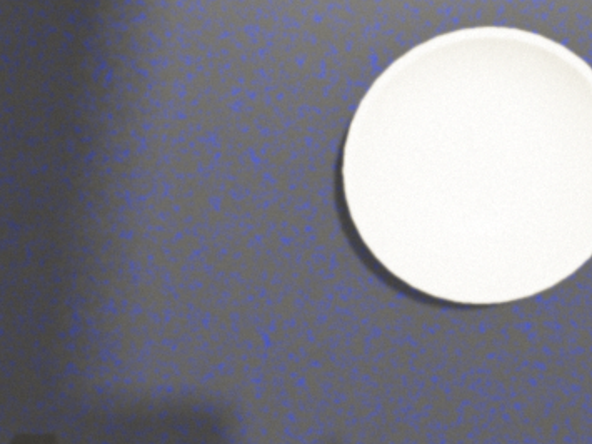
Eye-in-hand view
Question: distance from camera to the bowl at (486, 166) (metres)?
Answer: 0.364m

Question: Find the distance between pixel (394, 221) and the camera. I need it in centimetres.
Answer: 36.2cm

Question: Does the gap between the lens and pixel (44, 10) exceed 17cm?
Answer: Yes

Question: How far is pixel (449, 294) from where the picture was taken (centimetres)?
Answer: 35.4cm

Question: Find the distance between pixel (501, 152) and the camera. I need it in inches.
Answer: 14.2in

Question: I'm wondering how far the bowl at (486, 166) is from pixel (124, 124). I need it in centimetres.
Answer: 15.4cm

